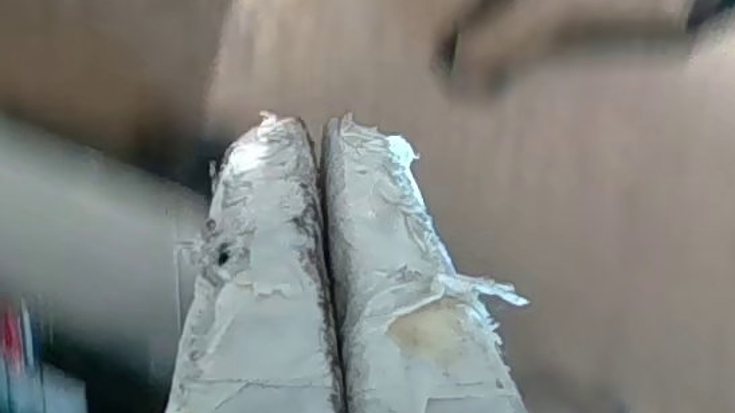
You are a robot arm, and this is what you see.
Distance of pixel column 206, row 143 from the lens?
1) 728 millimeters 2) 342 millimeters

1

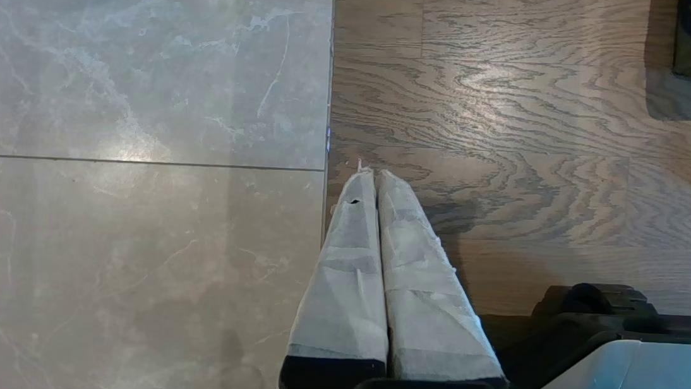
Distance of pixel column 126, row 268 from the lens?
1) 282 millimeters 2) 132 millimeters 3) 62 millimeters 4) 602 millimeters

4

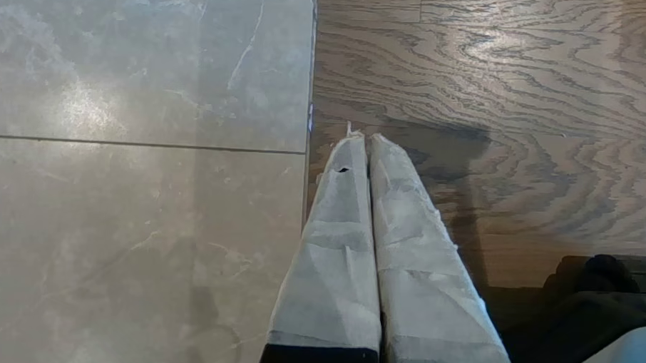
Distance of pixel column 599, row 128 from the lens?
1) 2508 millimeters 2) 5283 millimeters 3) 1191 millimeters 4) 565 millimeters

4

